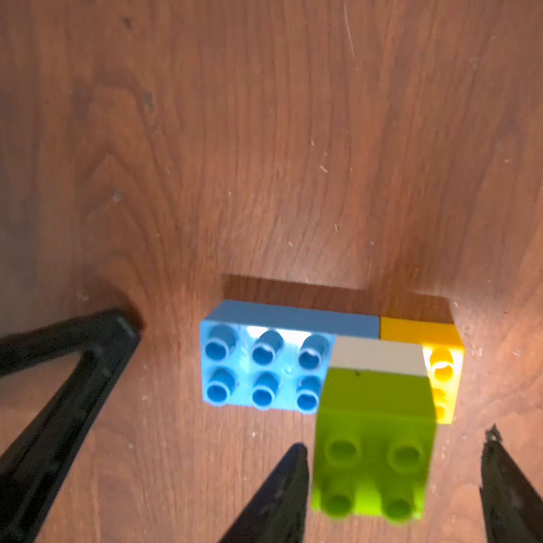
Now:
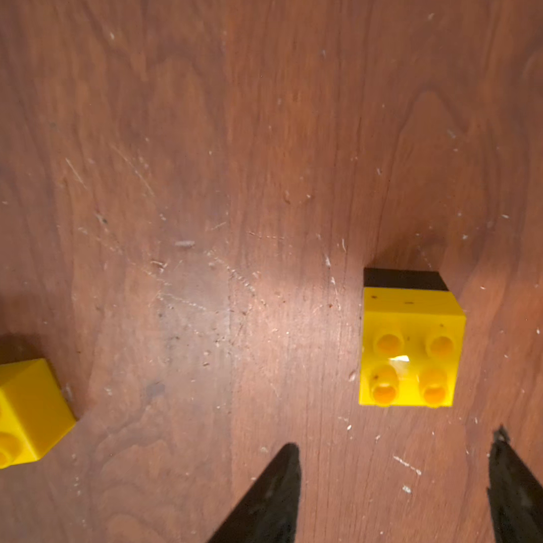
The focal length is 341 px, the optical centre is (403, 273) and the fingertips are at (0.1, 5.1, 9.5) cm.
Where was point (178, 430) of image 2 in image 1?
out of view
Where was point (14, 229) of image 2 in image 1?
[503, 187]
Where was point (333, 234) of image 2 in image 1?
out of view
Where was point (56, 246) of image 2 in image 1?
[531, 206]
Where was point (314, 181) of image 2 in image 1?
out of view
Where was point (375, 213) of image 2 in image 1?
out of view
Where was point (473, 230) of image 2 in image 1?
out of view
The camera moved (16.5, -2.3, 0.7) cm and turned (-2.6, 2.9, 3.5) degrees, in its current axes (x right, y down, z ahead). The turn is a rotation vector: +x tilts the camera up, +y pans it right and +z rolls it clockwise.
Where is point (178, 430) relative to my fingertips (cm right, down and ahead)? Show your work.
Same point in image 1: out of view, so can't triangulate
Depth ≈ 15.1 cm
Right of the camera ≈ -10.0 cm
Down from the camera ≈ 6.5 cm
Offset = (right, down, depth) - fingertips = (-10.0, 6.5, 15.1) - (0.1, 5.1, 9.5) = (-10.1, 1.4, 5.6) cm
If I closed now, would that point be between the fingertips? no
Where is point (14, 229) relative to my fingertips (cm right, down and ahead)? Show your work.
Same point in image 1: (503, 187)
Lens distortion: small
With the camera's turn undone = (503, 187) rotated by (2.6, -2.9, -3.5) degrees = (480, 166)
Disparity in x = 480 - 14 = 466 px
Pixels from centre = 480 - 403 = 77 px
Depth = (focal length * move right - pixels from centre * move ahead) / disparity = (341 * 16.5 - 77 * 0.7) / 466 = (5626.5 - 53.9) / 466 = 5572.6 / 466 = 12.0 cm
Right of the camera ≈ -13.8 cm
Down from the camera ≈ -1.4 cm
Offset = (right, down, depth) - fingertips = (-13.8, -1.4, 12.0) - (0.1, 5.1, 9.5) = (-13.9, -6.5, 2.5) cm
If I closed now, would that point be between the fingertips? no
